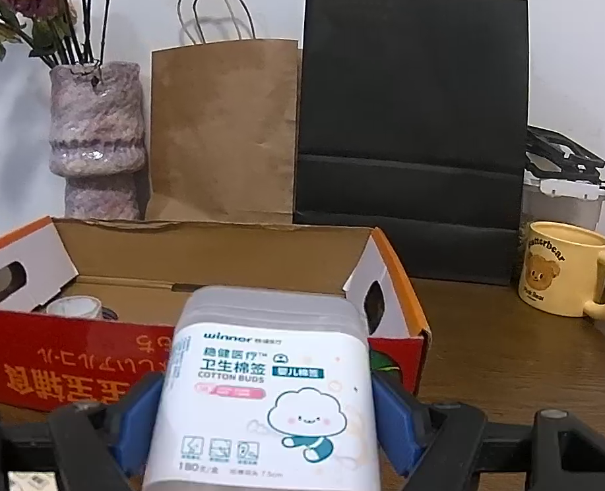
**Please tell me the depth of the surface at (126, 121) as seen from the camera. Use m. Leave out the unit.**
0.596

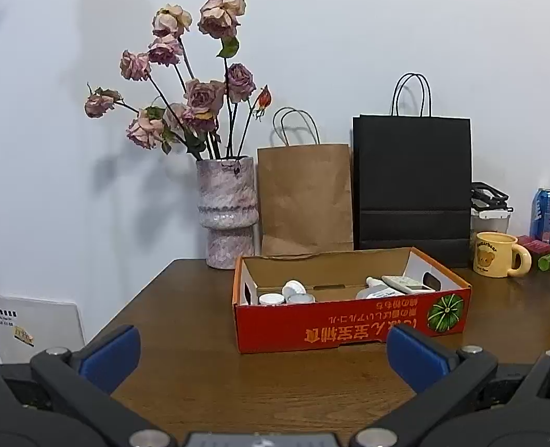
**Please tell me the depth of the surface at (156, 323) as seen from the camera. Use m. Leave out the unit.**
0.586

